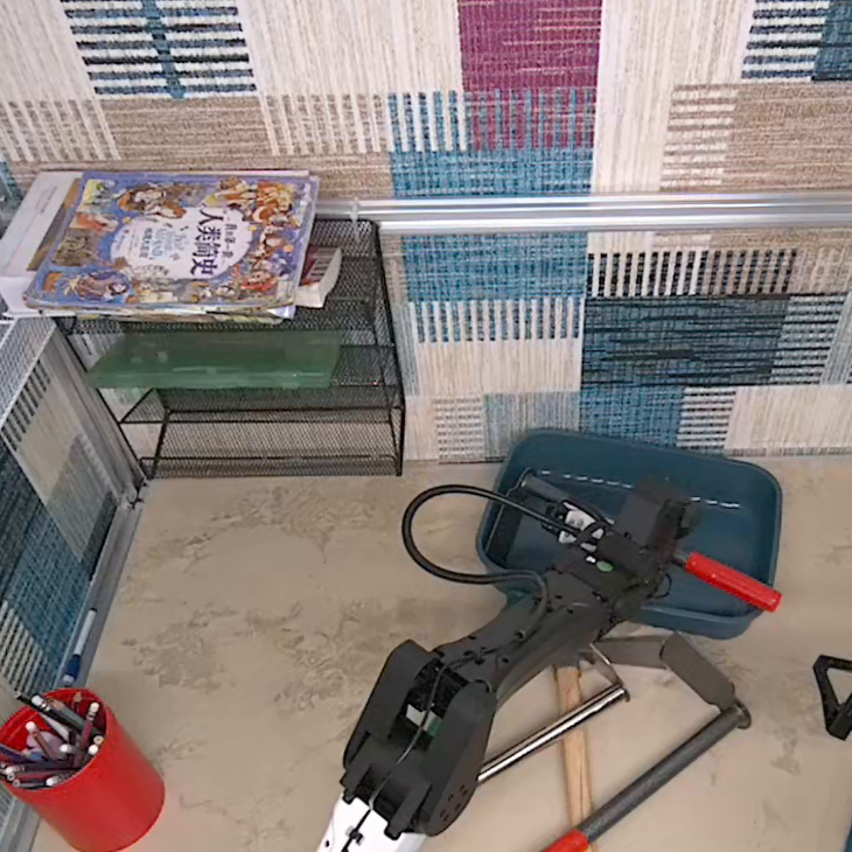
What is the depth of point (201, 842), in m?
0.910
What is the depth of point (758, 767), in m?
0.955
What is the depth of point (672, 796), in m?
0.930
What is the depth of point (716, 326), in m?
1.118
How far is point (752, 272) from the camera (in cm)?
105.6
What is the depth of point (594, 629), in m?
0.792
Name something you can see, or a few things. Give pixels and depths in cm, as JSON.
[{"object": "black wire shelf rack", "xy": [337, 430], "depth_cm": 121.6}, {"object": "green board on shelf", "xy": [140, 357], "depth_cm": 101.2}]
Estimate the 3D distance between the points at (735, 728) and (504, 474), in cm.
41.9
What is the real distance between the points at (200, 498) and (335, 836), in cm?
69.2
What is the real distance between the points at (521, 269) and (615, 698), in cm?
51.0
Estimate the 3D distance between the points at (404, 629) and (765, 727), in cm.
43.1
